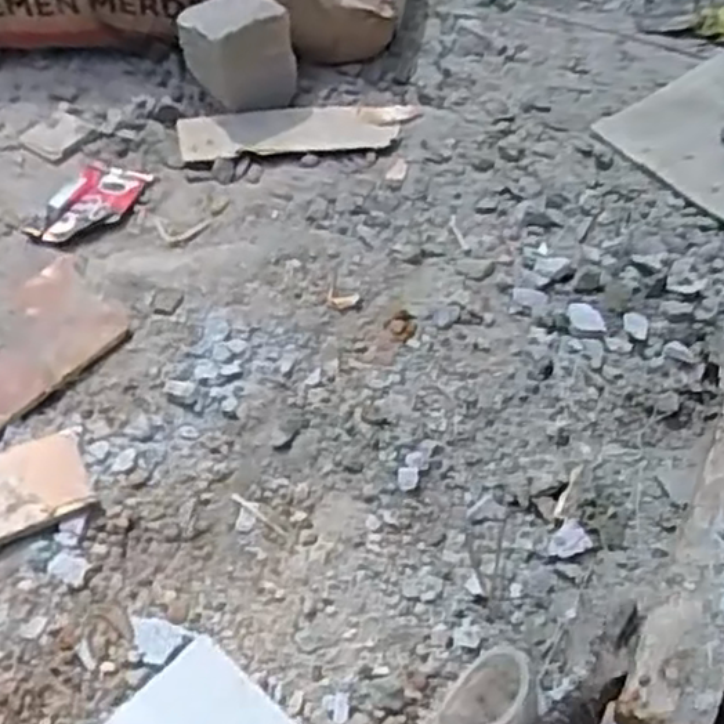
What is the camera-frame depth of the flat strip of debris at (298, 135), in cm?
97.4
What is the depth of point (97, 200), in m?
0.898
